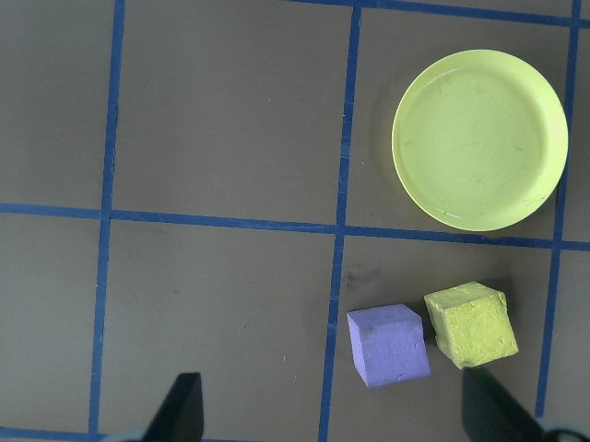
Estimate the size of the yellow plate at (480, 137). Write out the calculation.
Real size ≈ 18.4 cm
Edges: (479, 50), (479, 230)
Size in pixels = 230 - 50 = 180 px
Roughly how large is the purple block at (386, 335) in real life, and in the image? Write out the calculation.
Real size ≈ 7.3 cm
Edges: (381, 307), (394, 381)
Size in pixels = √((394 - 381)² + (381 - 307)²) = 75 px
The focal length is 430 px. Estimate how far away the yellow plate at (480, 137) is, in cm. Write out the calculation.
Depth = focal length × real size / size in pixels = 430 × 18.4 / 180 = 44.0 cm
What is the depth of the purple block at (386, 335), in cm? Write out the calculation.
Depth = focal length × real size / size in pixels = 430 × 7.3 / 75 = 41.9 cm
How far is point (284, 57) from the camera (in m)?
0.438
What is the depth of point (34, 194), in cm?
43.4
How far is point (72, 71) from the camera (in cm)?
43.0
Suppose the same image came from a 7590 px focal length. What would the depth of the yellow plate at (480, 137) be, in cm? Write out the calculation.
Depth = focal length × real size / size in pixels = 7590 × 18.4 / 180 = 775.9 cm
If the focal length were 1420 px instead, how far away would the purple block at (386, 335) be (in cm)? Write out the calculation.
Depth = focal length × real size / size in pixels = 1420 × 7.3 / 75 = 138.2 cm
